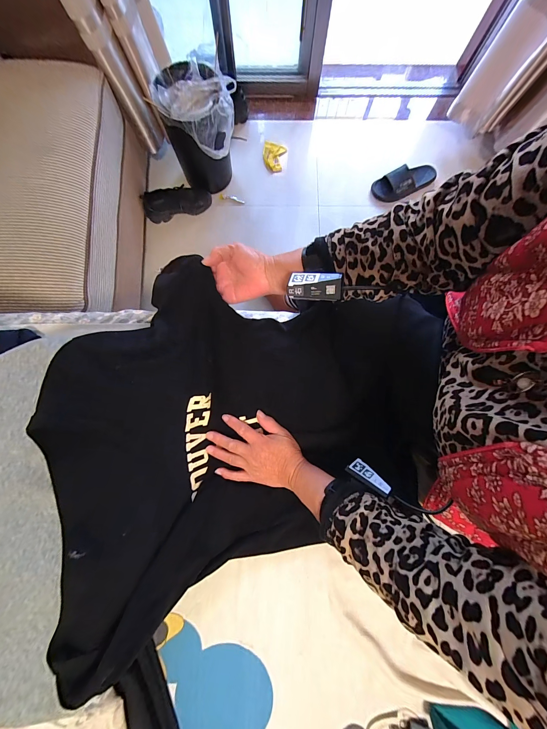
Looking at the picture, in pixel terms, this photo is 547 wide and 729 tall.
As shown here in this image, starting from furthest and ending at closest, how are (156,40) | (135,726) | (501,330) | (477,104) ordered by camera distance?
(477,104) → (156,40) → (135,726) → (501,330)

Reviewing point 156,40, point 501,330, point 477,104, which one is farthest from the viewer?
point 477,104

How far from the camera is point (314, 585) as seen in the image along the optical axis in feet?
1.30

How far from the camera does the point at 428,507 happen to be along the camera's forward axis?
0.40 m

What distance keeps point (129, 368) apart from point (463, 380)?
0.40 metres

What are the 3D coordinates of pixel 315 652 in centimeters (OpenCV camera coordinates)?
(6.3, 42.8, 39.0)

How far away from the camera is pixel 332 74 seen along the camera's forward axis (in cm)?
113.5

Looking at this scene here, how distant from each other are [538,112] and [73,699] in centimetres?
178.1

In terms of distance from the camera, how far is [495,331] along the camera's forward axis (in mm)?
221

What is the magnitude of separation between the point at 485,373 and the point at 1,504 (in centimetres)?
53.5

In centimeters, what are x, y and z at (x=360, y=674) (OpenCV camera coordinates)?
(12.8, 45.7, 38.8)

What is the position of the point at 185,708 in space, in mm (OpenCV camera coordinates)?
(-129, 504, 385)

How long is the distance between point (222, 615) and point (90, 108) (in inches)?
48.03

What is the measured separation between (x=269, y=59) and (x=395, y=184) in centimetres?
118.9

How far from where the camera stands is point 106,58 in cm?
72.9

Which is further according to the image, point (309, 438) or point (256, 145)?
point (256, 145)

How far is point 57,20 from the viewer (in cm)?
65.6

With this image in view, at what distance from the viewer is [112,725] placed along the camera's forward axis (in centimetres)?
35.0

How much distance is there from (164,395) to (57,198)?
2.325 feet

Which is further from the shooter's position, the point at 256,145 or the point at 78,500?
the point at 256,145

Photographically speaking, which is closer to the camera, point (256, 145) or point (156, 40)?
point (156, 40)

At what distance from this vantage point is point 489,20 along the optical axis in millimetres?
1033

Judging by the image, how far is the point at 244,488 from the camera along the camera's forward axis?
0.42m
